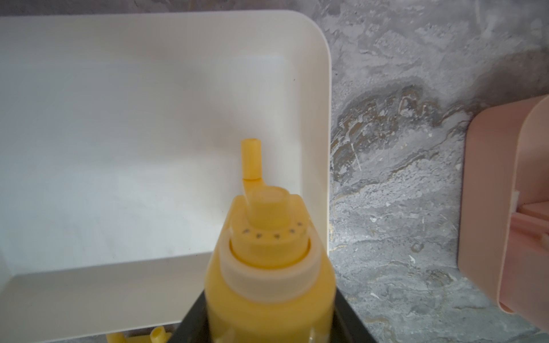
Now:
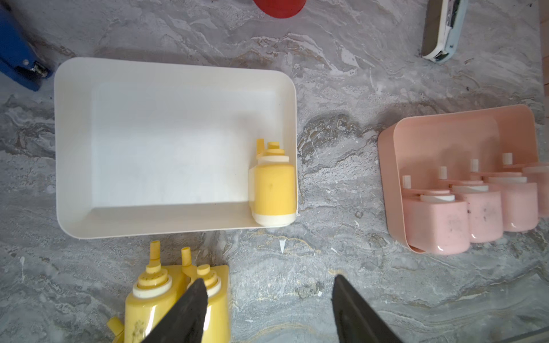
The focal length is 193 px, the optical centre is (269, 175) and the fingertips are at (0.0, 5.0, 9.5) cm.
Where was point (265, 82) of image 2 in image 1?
[268, 35]
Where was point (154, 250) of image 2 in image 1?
[116, 341]
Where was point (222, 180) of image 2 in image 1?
[203, 220]
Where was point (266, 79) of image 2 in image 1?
[269, 28]
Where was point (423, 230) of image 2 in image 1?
[532, 293]
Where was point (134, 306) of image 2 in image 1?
out of view
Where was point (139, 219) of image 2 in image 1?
[84, 289]
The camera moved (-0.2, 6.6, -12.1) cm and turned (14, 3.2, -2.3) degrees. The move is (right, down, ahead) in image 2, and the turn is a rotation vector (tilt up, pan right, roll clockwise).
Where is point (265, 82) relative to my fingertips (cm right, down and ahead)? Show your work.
In image 1: (268, 35)
Lens distortion: small, but non-square pixels can throw off triangulation
Estimated depth ≈ 25.9 cm
Right of the camera ≈ -0.5 cm
Down from the camera ≈ -11.7 cm
From the fingertips = (right, down, depth) - fingertips = (-0.5, -11.7, 25.9) - (0.0, 5.0, 9.5) = (-0.5, -16.7, 16.4) cm
Would closing now pinch that exact spot? no
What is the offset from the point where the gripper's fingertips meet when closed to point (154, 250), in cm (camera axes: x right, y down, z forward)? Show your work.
In image 1: (116, 341)
Lens distortion: small
Corrected for the turn = (116, 341) rotated by (-14, -3.2, 2.3) degrees = (33, 453)
Shift in y = 453 - 250 = 203 px
Pixels from centre = 453 - 175 = 278 px
Depth = (focal length × move down - pixels from centre × move ahead) / shift = (193 × 6.6 - 278 × (-12.1)) / 203 = (1273.8 - (-3363.8)) / 203 = 4637.6 / 203 = 22.8 cm
Right of the camera ≈ -13.6 cm
Down from the camera ≈ 8.3 cm
From the fingertips = (right, down, depth) - fingertips = (-13.6, 8.3, 22.8) - (0.0, 5.0, 9.5) = (-13.6, 3.3, 13.3) cm
Would closing now pinch that exact spot? no
